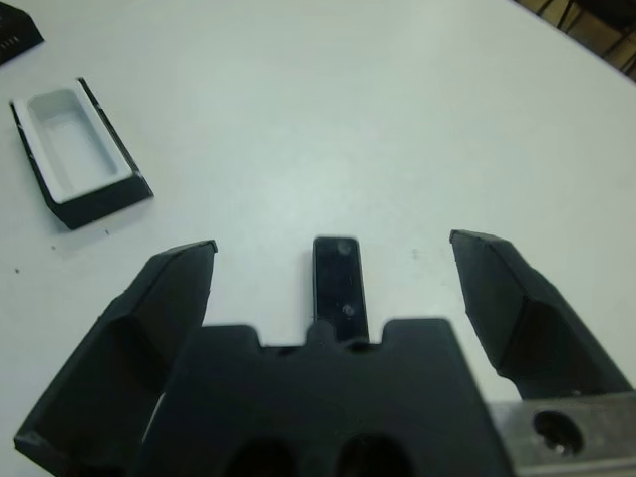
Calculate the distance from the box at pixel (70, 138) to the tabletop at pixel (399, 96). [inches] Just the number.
10.2
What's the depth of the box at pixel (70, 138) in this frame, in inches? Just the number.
8.2
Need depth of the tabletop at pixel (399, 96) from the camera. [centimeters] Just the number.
27.6
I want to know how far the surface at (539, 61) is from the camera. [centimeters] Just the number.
33.3
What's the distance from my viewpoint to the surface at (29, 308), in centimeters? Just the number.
15.8
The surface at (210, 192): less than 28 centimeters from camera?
Yes
